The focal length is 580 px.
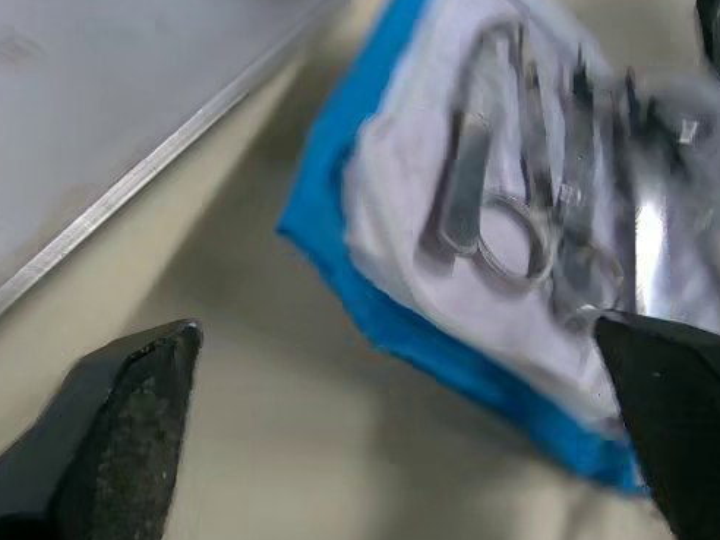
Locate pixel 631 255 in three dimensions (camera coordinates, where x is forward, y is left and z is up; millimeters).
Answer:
(151, -70, 4)

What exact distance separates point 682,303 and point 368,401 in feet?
0.284

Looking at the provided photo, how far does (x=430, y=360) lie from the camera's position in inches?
4.16

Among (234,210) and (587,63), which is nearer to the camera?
(234,210)

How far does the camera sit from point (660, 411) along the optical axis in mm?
81

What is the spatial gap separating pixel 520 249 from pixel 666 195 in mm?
78

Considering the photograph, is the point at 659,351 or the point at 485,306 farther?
the point at 485,306

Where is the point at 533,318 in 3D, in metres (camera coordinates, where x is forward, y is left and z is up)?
(0.116, -0.034, -0.010)

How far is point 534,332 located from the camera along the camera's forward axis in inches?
4.48

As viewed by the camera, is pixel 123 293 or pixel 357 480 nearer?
pixel 357 480

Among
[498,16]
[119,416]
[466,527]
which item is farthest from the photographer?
[498,16]

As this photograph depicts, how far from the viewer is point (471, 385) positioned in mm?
113

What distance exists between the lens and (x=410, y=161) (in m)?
0.114

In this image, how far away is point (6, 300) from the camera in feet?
0.410

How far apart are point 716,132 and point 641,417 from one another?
0.163 metres

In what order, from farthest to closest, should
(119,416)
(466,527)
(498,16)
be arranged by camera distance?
(498,16), (466,527), (119,416)

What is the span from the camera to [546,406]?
11.8 centimetres

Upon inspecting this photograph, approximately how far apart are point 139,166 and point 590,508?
139mm

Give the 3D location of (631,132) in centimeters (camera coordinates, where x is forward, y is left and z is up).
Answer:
(19.3, -9.0, 4.6)

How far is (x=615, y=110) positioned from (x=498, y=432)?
131mm

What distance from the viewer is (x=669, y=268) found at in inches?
6.10

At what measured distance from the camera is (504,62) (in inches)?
6.47
